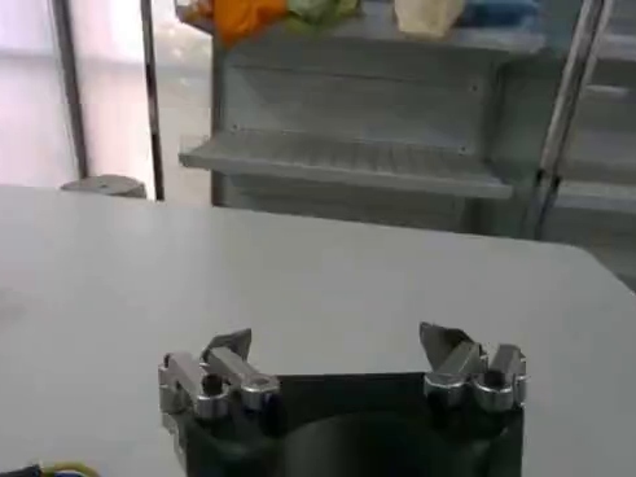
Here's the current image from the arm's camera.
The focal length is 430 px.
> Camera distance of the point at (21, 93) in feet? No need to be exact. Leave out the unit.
6
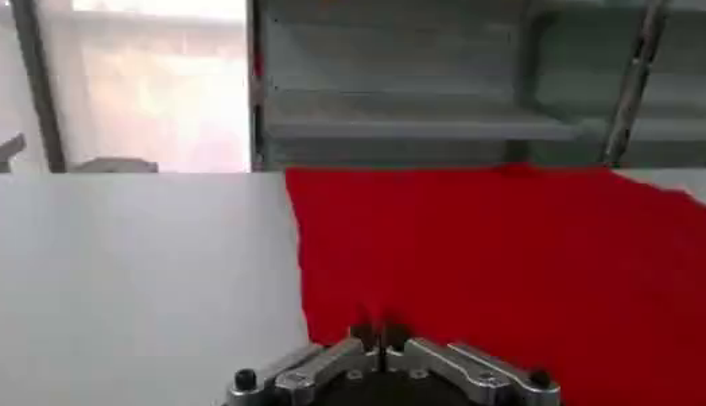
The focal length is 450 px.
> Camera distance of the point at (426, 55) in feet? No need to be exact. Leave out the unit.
5
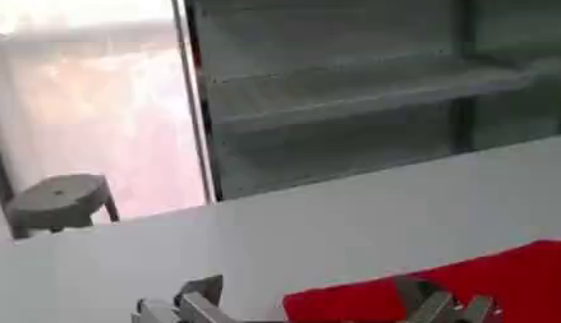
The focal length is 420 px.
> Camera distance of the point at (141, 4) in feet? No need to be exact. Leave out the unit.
4
